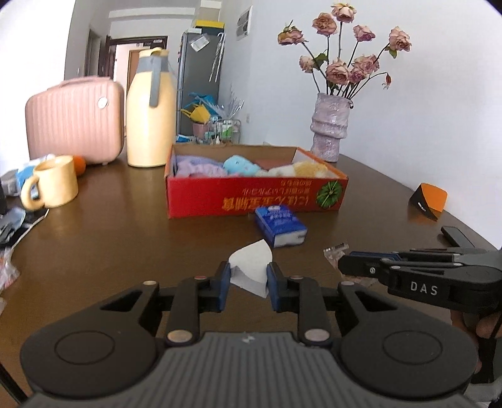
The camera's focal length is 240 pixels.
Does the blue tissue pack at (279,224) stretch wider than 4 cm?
yes
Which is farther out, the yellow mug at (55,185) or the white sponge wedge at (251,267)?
Looking at the yellow mug at (55,185) and the white sponge wedge at (251,267), the one further back is the yellow mug.
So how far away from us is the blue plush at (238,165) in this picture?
The blue plush at (238,165) is at a depth of 50.7 cm.
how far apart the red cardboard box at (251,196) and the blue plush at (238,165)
The distance separating the red cardboard box at (251,196) and the blue plush at (238,165) is roughly 15.2 cm.
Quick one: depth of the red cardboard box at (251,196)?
Looking through the camera, the red cardboard box at (251,196) is about 37.8 cm away.
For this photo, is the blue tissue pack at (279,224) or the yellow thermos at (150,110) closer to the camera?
Out of the blue tissue pack at (279,224) and the yellow thermos at (150,110), closest to the camera is the blue tissue pack.
